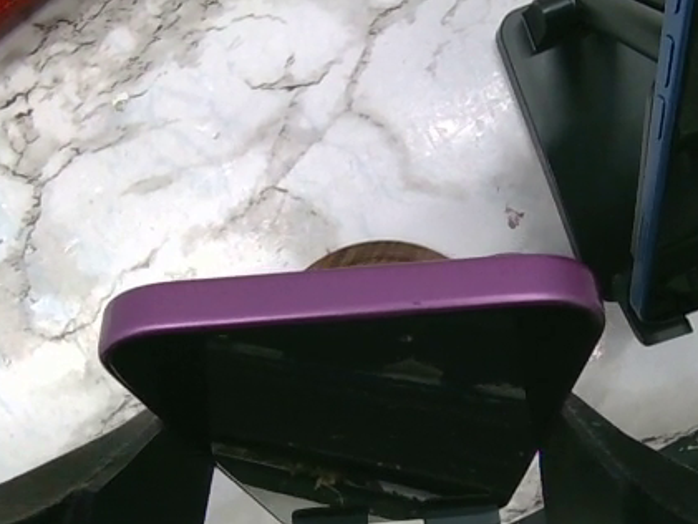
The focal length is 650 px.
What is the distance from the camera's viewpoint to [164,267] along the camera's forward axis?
258 mm

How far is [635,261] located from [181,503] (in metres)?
0.131

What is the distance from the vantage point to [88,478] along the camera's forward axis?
0.092 metres

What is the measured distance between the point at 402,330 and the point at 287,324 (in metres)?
0.015

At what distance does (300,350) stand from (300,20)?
0.633ft

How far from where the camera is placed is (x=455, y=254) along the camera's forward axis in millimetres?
249

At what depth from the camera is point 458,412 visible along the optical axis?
11.1 cm

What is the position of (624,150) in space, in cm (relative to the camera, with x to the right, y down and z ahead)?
(10.2, -4.1, 23.5)

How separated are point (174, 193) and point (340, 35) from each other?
3.42 inches

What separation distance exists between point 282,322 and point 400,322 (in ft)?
0.050

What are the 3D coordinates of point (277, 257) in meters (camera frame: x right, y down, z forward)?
(-0.027, -0.001, 0.254)

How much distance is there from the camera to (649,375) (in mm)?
243

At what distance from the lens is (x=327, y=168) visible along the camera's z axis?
0.253 meters

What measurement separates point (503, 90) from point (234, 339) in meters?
0.191

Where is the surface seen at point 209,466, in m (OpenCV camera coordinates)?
(-0.030, 0.044, 0.138)

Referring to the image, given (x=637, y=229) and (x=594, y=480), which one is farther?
(x=637, y=229)

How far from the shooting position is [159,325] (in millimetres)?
88

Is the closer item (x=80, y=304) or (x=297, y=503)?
(x=297, y=503)

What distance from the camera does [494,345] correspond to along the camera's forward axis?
9.0 centimetres

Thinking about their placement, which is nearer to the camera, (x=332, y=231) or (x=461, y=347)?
(x=461, y=347)

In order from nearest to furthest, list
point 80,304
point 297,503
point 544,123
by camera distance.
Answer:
point 297,503, point 544,123, point 80,304

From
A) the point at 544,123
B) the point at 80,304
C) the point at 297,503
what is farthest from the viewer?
the point at 80,304

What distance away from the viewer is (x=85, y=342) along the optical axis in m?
0.260
